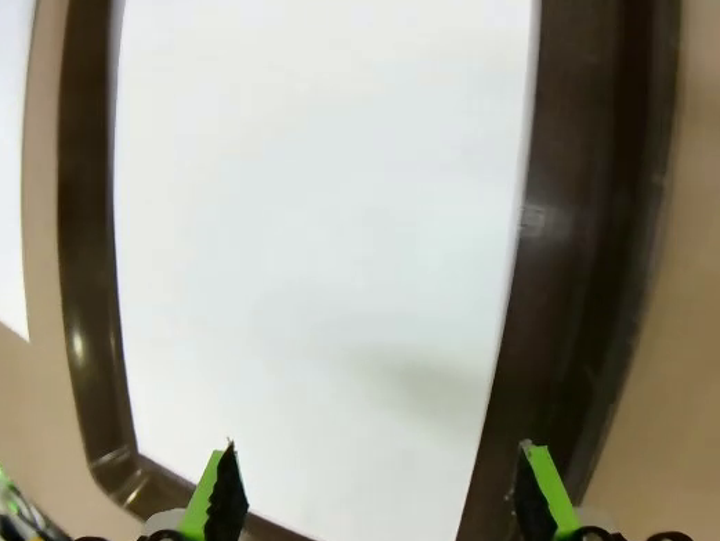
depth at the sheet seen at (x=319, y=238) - 21.2 centimetres
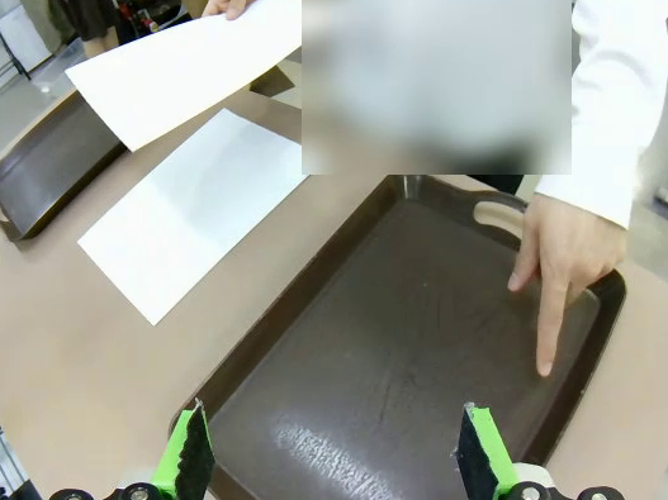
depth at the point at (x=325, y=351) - 43.1 centimetres
